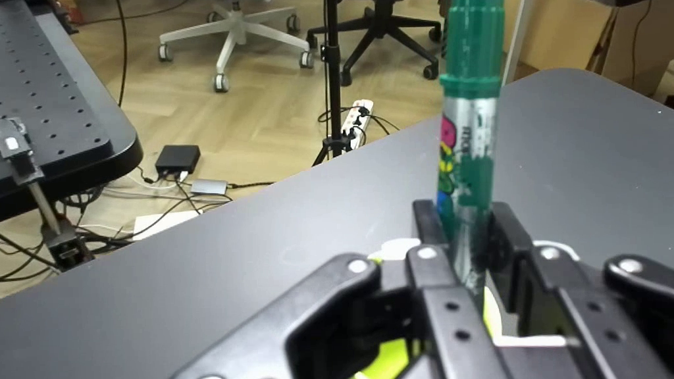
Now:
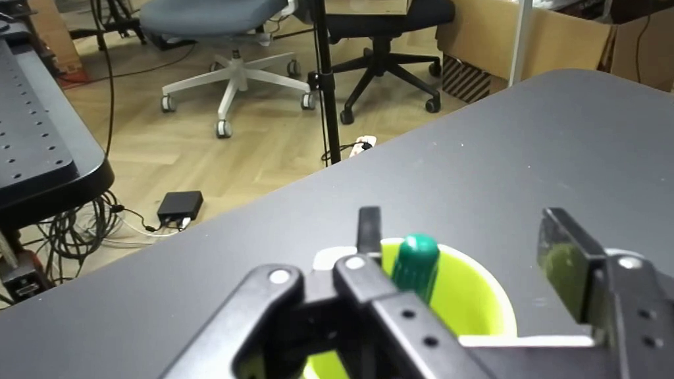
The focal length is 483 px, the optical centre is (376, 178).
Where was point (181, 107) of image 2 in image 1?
[178, 57]
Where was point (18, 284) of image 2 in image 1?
[61, 248]
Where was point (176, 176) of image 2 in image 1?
[173, 128]
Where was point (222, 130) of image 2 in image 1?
[220, 84]
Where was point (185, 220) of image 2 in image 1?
[183, 173]
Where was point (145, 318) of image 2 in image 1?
[184, 288]
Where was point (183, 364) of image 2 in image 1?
on the gripper
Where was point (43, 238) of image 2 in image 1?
hidden
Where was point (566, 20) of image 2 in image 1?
out of view
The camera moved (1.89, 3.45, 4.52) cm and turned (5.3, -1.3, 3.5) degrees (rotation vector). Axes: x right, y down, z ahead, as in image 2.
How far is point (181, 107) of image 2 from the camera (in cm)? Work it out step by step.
Match in image 1: (178, 57)
Lens distortion: small
Without the rotation = (178, 57) rotated by (-5.3, 1.3, -3.5) degrees = (189, 116)
Disparity in y = 116 - 107 = 9 px, too small to triangulate
Estimated depth: about 223.4 cm
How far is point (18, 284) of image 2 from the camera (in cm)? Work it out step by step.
Match in image 1: (61, 248)
Lens distortion: small
Without the rotation = (61, 248) rotated by (-5.3, 1.3, -3.5) degrees = (77, 312)
Disparity in x = 77 - 18 = 59 px
Pixels from centre = 77 - 376 = -299 px
Depth = (focal length * move right - pixels from centre * move ahead) / disparity = (483 * 1.89 - (-299) * 4.52) / 59 = (912.87 - (-1351.48)) / 59 = 2264.35 / 59 = 38.4 cm
